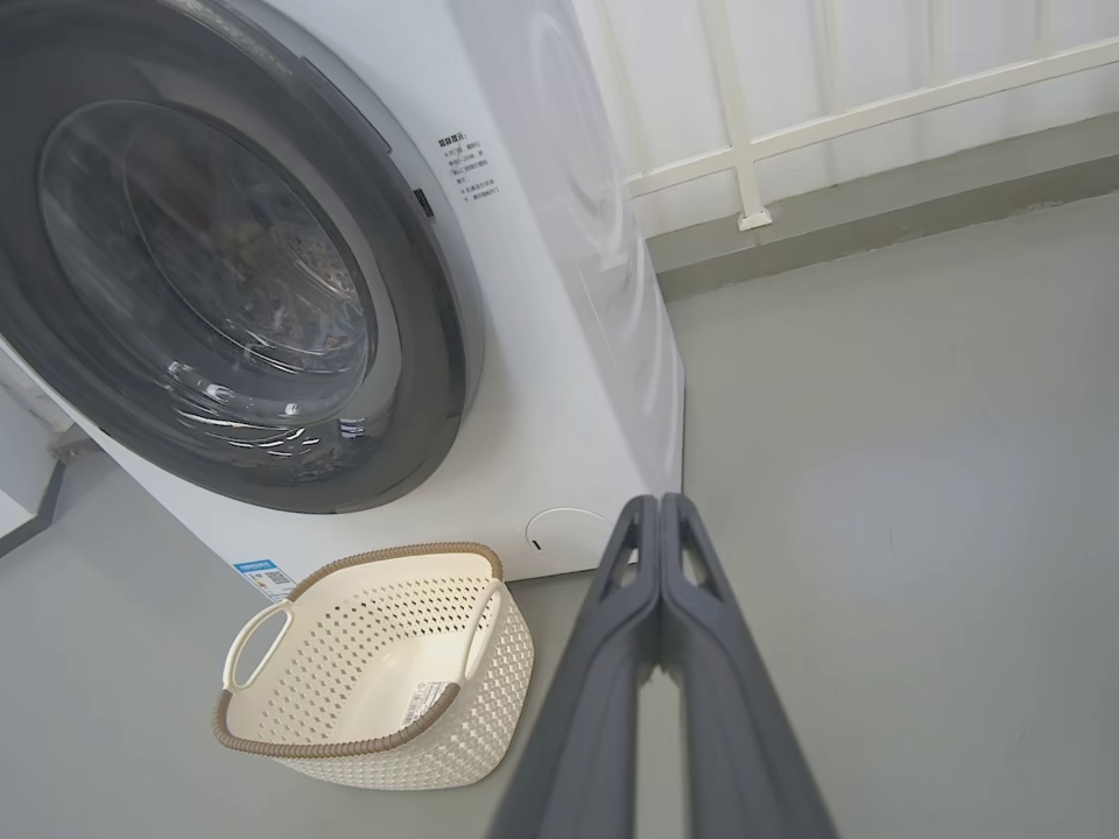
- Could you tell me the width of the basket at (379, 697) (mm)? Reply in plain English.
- For the basket at (379, 697), the width is 301 mm.
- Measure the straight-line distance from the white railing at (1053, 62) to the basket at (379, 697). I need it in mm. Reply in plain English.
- Straight-line distance, the white railing at (1053, 62) to the basket at (379, 697): 1463 mm.
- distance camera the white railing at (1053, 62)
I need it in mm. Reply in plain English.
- The camera is separated from the white railing at (1053, 62) by 1028 mm.
